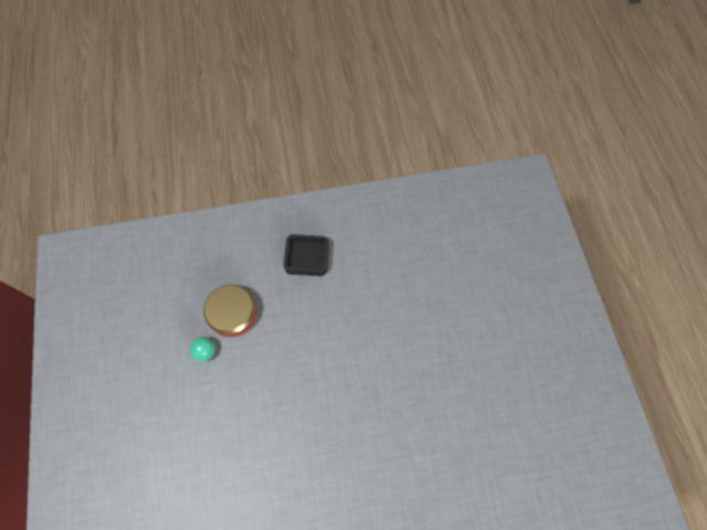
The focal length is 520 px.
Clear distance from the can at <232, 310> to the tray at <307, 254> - 7.3 cm
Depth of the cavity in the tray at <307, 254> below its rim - 1.6 cm
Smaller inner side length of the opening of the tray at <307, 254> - 5.6 cm
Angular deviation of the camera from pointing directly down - 21°
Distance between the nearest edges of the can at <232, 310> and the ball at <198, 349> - 1.4 cm
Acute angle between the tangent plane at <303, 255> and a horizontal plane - 0°
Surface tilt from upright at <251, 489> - 90°
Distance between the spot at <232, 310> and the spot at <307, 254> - 16.5 cm
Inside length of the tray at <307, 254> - 6.3 cm
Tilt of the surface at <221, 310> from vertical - 90°
